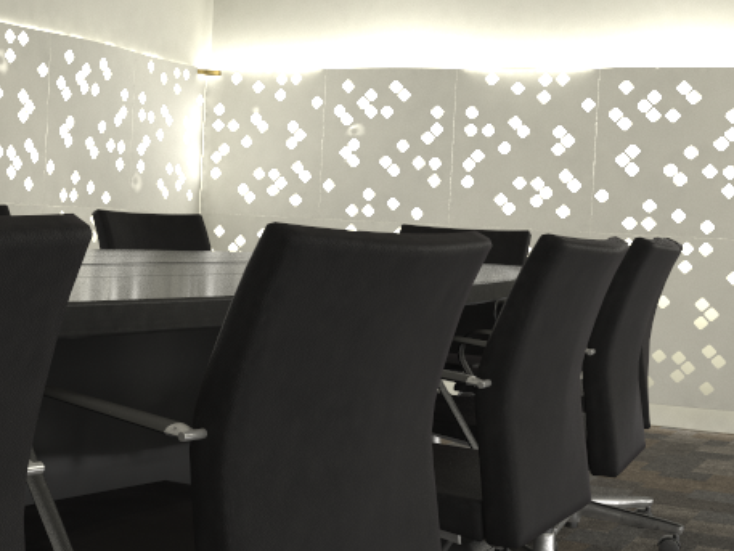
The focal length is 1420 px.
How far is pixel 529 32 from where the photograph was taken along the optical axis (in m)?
5.95

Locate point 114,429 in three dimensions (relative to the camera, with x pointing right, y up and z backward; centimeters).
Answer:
(-37, -23, -210)

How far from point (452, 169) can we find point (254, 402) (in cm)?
458

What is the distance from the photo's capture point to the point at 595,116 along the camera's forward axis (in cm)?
571

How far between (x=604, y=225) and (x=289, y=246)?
4.45 m

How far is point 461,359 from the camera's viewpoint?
2.72 m

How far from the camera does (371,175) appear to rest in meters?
6.09

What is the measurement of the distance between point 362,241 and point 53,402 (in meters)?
0.72

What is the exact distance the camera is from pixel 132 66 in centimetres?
582

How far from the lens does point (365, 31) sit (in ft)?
20.5

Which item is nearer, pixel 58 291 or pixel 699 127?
pixel 58 291

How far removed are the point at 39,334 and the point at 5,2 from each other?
4.30m

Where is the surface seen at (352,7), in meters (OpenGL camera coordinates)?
(-0.07, 1.18, -6.26)

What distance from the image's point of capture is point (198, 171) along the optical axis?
6379mm

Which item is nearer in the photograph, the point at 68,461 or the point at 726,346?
the point at 68,461

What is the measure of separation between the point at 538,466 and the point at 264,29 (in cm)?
459

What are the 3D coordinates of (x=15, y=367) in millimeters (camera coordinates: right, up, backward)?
(-271, -71, -1084)

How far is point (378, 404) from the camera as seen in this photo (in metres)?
1.58

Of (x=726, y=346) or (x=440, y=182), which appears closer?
(x=726, y=346)

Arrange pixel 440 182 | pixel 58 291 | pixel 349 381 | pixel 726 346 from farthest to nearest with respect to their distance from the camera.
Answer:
pixel 440 182 → pixel 726 346 → pixel 349 381 → pixel 58 291

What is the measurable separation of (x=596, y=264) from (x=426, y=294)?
0.60m

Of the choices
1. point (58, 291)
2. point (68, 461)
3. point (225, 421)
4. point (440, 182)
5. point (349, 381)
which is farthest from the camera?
point (440, 182)

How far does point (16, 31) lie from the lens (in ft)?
16.8
